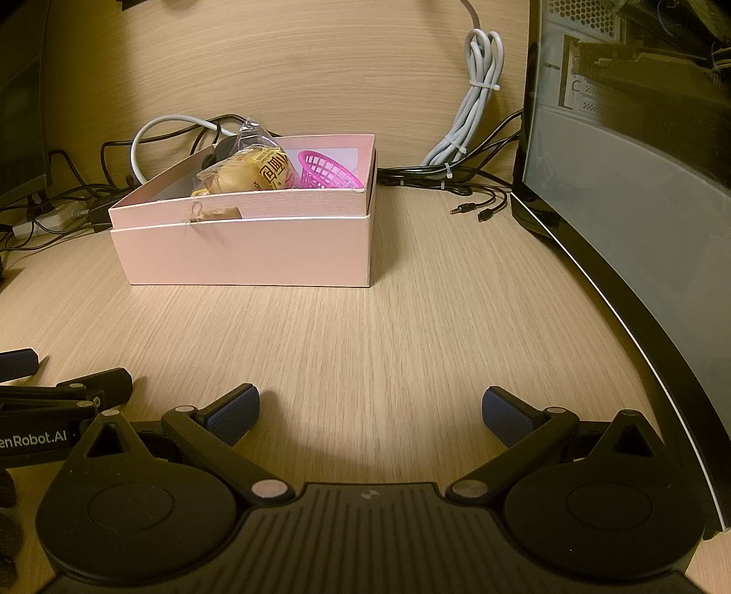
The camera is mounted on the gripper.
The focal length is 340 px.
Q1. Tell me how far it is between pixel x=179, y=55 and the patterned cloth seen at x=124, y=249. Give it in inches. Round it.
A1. The camera can't see the patterned cloth from here.

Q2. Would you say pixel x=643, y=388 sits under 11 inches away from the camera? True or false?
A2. True.

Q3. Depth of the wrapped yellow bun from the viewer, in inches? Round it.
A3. Close to 8 inches.

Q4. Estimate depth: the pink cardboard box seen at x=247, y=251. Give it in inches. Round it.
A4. I'd estimate 8 inches.

